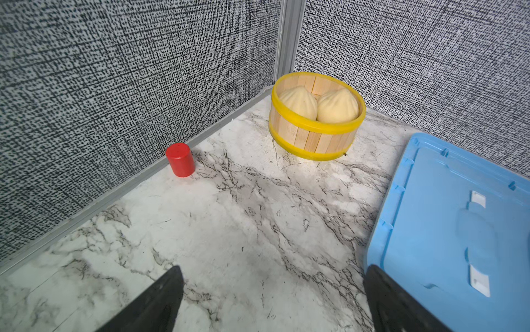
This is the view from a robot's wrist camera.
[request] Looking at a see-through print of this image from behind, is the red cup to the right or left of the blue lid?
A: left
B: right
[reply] B
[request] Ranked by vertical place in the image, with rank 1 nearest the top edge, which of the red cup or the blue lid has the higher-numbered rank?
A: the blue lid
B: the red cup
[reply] A
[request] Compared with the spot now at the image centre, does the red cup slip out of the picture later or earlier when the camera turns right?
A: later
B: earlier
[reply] B
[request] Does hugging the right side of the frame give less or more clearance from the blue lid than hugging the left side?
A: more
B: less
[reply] B
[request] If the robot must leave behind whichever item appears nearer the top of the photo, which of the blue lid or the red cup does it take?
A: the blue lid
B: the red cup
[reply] A
